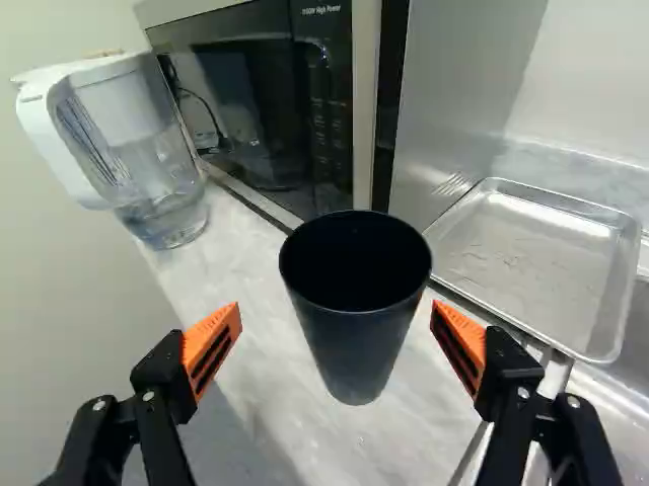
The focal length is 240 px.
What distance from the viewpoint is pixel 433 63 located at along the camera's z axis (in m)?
0.192

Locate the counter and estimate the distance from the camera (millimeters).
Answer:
(228,258), 391 millimeters

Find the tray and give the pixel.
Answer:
(532, 248)

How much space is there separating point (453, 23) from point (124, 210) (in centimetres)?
44.9

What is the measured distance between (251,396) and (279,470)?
6.8 cm

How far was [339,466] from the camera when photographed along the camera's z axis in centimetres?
19.8

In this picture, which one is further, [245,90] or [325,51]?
[245,90]

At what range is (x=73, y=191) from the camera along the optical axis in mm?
248

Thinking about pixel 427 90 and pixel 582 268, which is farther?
pixel 582 268

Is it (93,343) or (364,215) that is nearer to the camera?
(364,215)

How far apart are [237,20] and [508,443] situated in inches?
14.02

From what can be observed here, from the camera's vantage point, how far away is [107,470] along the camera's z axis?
8.7cm

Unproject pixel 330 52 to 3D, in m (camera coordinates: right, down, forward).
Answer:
(-0.003, -0.146, 0.173)

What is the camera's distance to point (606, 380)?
22.5cm

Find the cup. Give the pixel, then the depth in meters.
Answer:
(350,345), 0.136 meters

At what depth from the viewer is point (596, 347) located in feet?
0.761

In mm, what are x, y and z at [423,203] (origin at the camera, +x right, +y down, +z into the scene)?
(116, -65, 313)

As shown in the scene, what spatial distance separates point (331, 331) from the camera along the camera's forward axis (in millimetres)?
129

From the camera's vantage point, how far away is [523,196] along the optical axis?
0.454 metres

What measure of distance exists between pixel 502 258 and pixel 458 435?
9.84 inches
